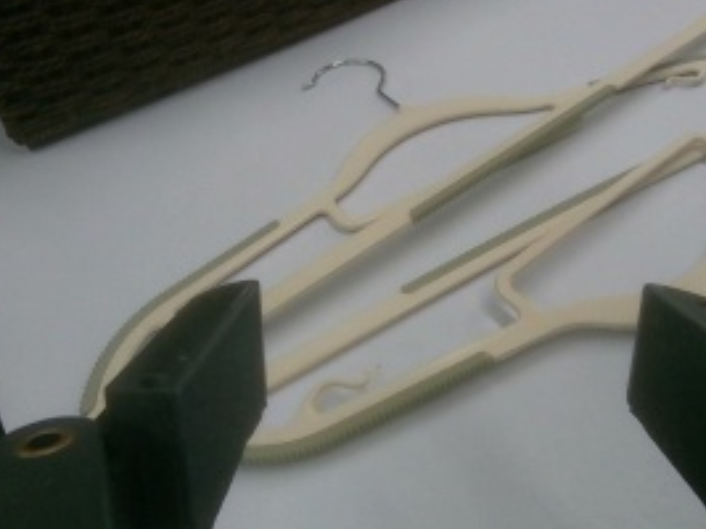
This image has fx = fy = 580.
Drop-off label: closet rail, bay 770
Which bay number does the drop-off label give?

Bay 770

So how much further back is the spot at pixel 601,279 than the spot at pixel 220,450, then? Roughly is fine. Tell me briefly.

by 16 cm

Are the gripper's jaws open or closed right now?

Open

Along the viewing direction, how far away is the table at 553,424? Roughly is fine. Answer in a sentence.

It's roughly 20 cm from the lens.

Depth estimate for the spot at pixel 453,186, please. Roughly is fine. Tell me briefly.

28 cm or so.

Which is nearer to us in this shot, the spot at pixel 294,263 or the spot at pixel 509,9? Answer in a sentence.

The spot at pixel 294,263 sits closer.

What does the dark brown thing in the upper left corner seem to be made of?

It seems to be made of a woven, wicker-like material.

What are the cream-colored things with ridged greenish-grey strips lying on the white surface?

Clothes hangers

